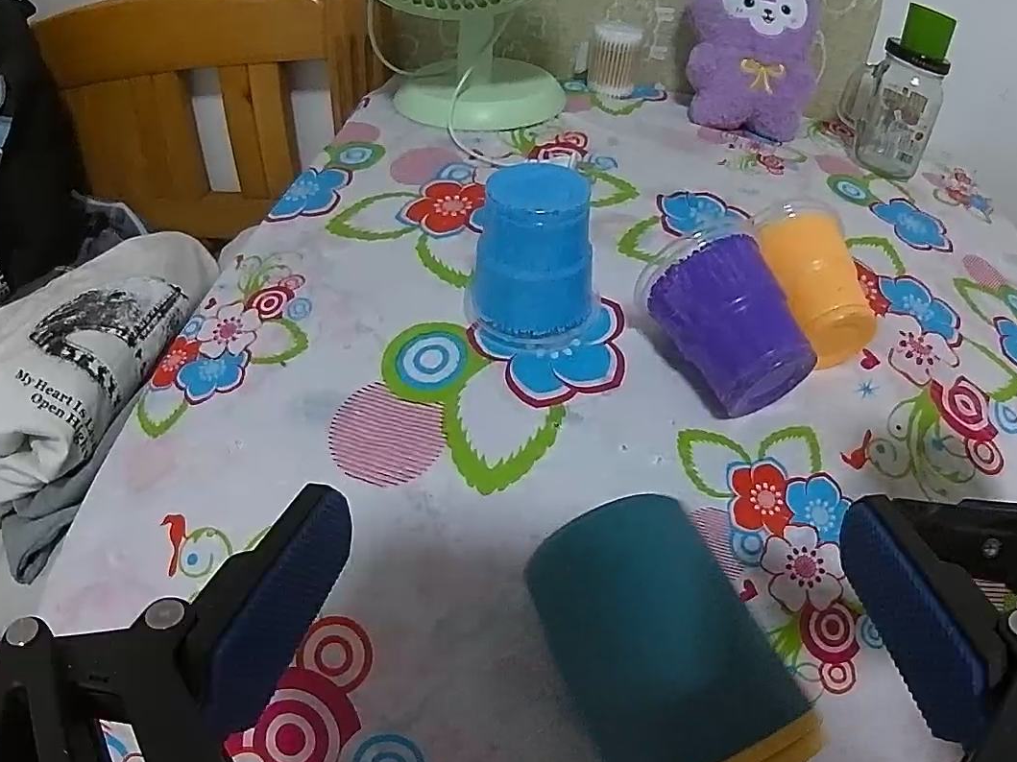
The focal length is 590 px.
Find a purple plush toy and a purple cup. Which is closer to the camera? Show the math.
Purple plush toy: pixel (754, 35), depth ≈ 52.6 cm
Purple cup: pixel (725, 323), depth ≈ 27.7 cm
Compare the depths: 27.7 < 52.6
Answer: purple cup
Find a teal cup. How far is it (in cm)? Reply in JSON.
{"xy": [667, 650], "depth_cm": 15.3}
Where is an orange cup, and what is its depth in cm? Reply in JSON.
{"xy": [816, 285], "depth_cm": 30.6}
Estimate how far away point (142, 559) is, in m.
0.19
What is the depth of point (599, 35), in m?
0.58
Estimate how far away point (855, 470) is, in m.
0.28
